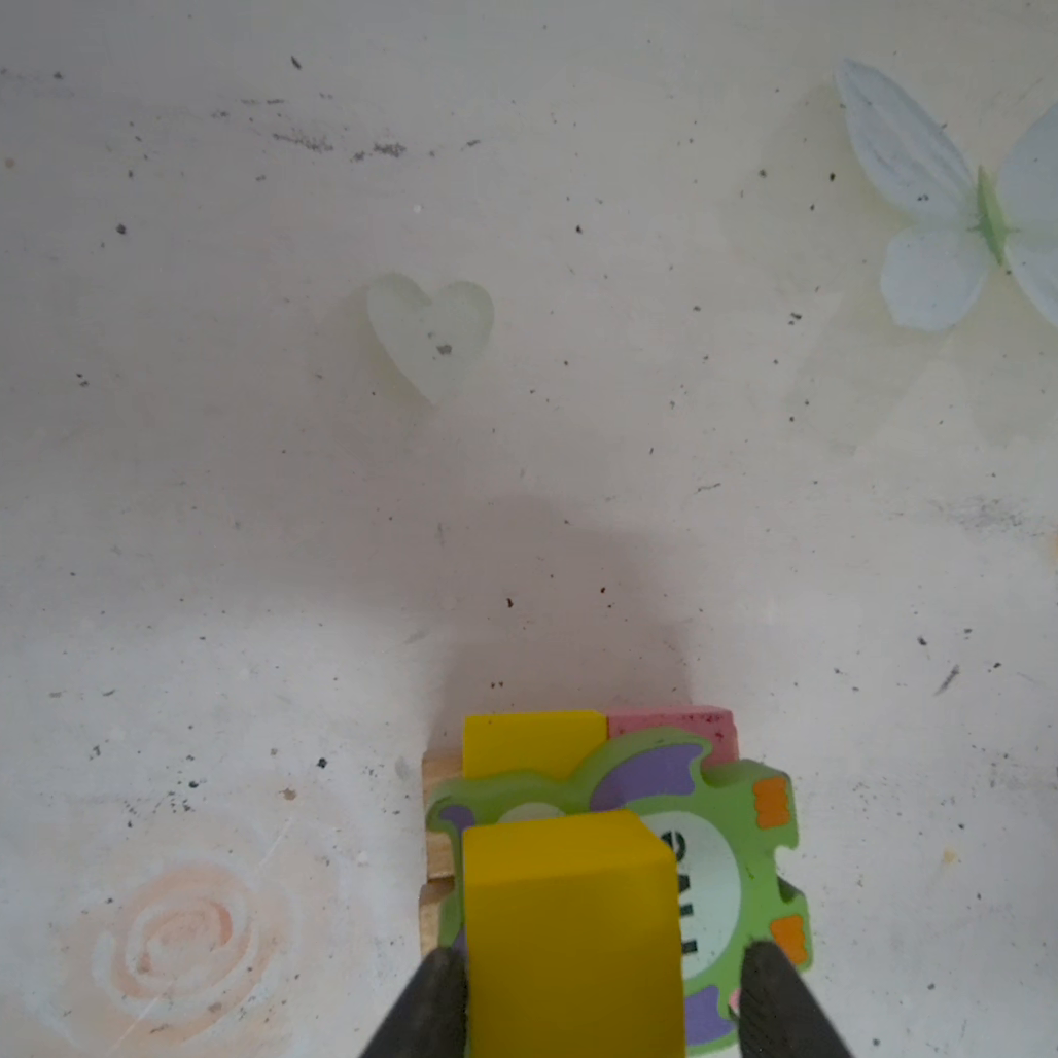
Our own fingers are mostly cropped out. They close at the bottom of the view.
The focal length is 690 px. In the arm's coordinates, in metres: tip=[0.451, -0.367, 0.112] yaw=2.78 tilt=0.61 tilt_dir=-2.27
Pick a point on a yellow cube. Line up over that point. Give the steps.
Yellow cube: pixel (573, 885)
Spot straight below the gripper: (600, 991)
Offset right in the image ≈ -0.003 m
Offset up in the image ≈ 0.013 m
Image right, in the arm's axes = (cos(yaw), sin(yaw)) = (cos(2.78), sin(2.78)) = (-0.935, 0.354)
Image up, in the arm's axes = (-sin(yaw), cos(yaw)) = (-0.354, -0.935)
Move = offset right × image right + offset up × image up = -0.003 × (-0.935, 0.354) + 0.013 × (-0.354, -0.935) = (-0.002, -0.013) m
Goal = tip + move = (0.451, -0.367) + (-0.002, -0.013) = (0.449, -0.380) m
Distance to move = √((-0.002)² + (-0.013)²) = 0.013 m
Lined up already (within 0.02 m)? 0.013 < 0.02, so yes
